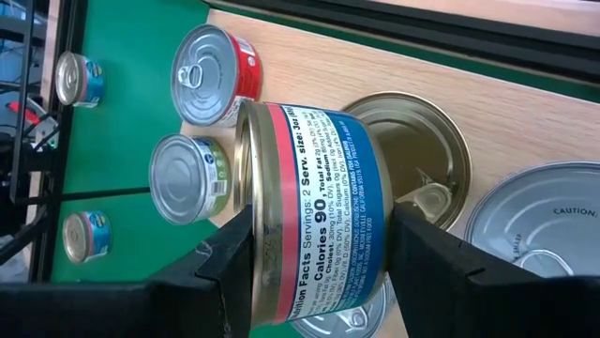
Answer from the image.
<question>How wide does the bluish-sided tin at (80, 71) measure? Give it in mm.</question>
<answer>approximately 84 millimeters</answer>
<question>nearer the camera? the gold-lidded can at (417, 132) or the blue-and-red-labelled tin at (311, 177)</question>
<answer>the blue-and-red-labelled tin</answer>
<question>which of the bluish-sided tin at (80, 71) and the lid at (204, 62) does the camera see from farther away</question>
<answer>the bluish-sided tin</answer>
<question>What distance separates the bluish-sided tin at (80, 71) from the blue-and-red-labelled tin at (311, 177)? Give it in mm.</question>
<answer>approximately 547 millimeters</answer>
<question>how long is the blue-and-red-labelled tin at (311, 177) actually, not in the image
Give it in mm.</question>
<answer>approximately 71 millimeters</answer>
